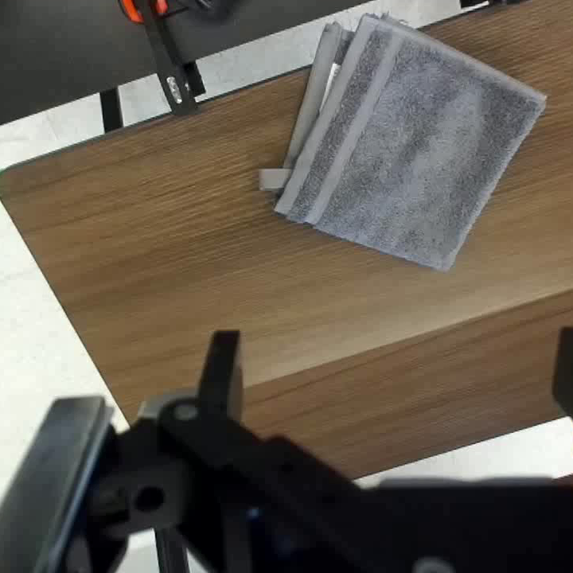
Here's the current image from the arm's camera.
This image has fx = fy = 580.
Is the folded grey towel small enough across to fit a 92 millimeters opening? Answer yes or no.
no
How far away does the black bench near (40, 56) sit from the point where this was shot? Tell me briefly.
Roughly 458 millimeters.
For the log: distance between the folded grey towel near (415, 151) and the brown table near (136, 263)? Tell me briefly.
~266 millimeters
